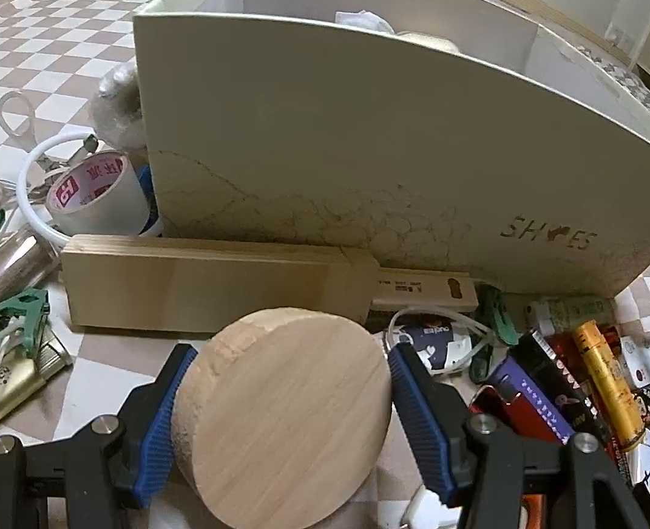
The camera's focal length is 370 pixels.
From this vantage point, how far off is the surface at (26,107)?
Depth: 19.6 cm.
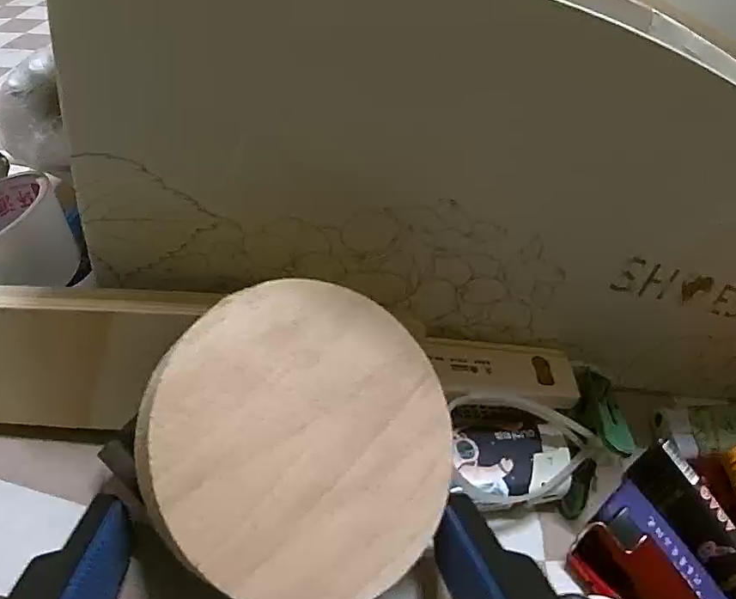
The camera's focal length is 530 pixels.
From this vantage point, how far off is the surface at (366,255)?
Depth: 13.3 cm.
